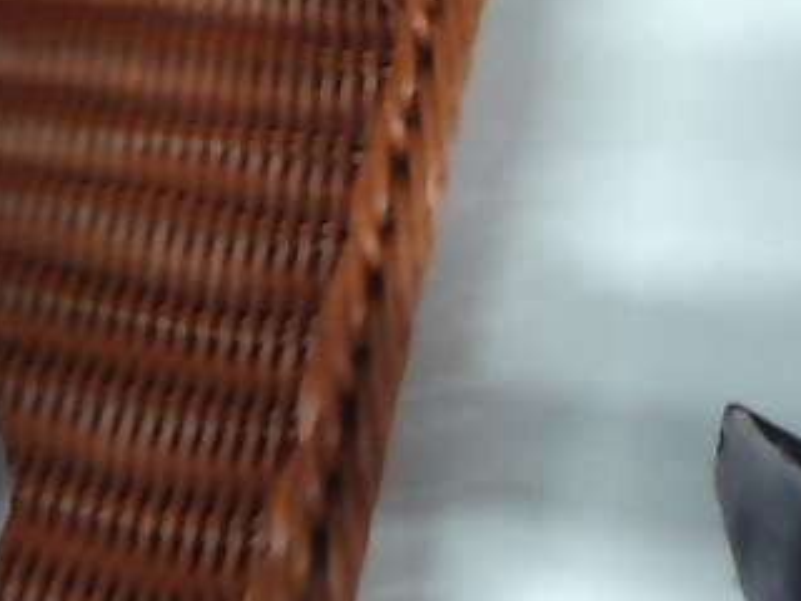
**Question:** Say whether the basket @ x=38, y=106 is less than 10cm from the pincer tips. (Y/N)
**Answer:** N

